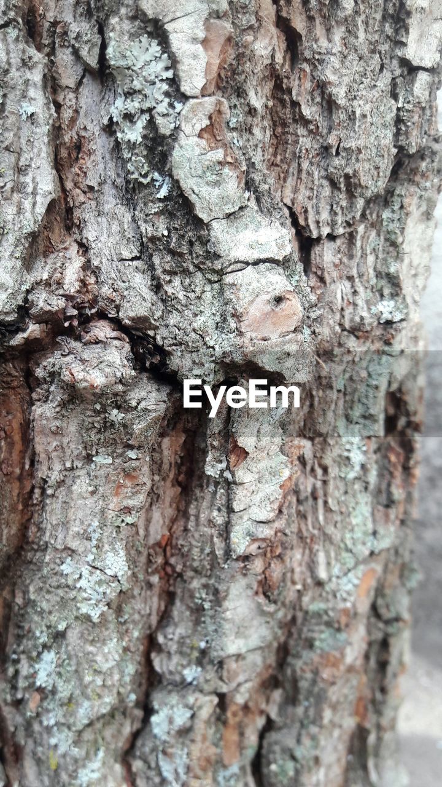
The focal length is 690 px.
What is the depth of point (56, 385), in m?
0.288
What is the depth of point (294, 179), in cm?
30.5
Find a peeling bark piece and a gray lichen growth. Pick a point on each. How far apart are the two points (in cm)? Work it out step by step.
Peeling bark piece: pixel (207, 160), depth ≈ 27.2 cm
Gray lichen growth: pixel (140, 99), depth ≈ 27.4 cm
Offset in the image plane ≈ 3.6 cm
Depth offset = 27.4 − 27.2 = 0.2 cm
Total distance = √(offset in the image plane² + depth offset²) = √(3.6² + 0.2²) = 3.6 cm
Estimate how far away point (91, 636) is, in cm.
30.6
